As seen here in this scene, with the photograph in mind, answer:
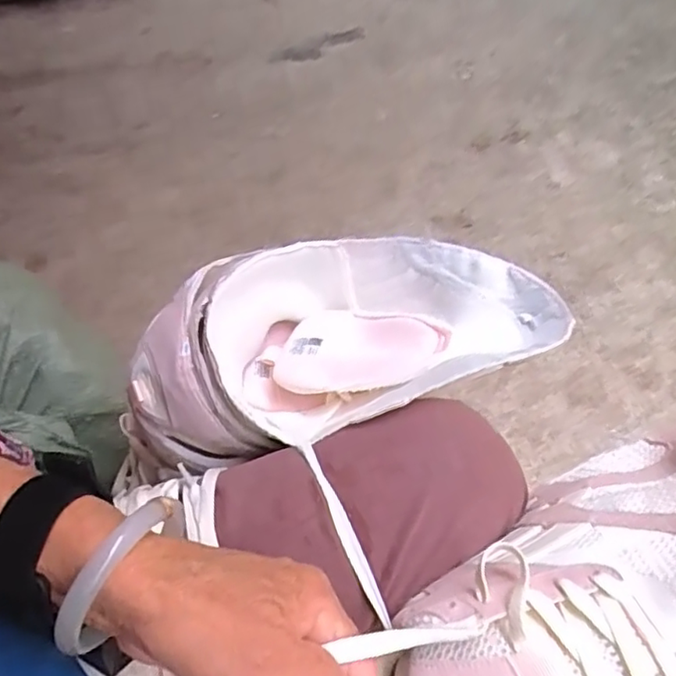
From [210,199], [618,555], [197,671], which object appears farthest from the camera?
[210,199]

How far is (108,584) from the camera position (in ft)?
0.716

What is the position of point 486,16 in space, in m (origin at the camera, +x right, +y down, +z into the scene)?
(0.323, -0.698, 1.309)

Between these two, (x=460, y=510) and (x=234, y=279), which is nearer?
(x=460, y=510)

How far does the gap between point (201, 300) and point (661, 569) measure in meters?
0.304

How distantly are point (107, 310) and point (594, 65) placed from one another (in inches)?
41.00

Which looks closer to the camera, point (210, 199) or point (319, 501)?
point (319, 501)

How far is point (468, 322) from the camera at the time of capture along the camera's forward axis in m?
0.415

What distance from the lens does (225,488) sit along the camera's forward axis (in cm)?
34.7

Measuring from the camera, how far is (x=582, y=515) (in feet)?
1.047

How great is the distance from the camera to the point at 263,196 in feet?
3.507

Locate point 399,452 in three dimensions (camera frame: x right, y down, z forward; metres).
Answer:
(0.033, 0.062, 0.325)

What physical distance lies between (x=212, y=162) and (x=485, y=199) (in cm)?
48.0

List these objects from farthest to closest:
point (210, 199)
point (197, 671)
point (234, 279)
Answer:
point (210, 199) → point (234, 279) → point (197, 671)

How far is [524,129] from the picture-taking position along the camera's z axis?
1.092 meters

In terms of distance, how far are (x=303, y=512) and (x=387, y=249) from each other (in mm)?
207

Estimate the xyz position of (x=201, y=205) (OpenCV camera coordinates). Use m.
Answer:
(-0.239, -0.231, 1.051)

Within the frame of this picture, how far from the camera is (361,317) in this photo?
46.0 centimetres

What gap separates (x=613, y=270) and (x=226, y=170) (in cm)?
66.6

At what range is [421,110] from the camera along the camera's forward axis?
1124 mm

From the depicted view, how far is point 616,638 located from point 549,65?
1.193 metres

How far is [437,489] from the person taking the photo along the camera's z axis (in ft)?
1.041
